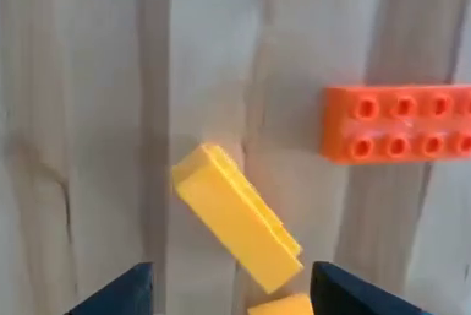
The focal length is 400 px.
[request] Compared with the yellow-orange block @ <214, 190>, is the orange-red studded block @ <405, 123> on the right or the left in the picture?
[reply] Right.
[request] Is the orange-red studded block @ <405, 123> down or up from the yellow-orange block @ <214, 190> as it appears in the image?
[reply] Up.
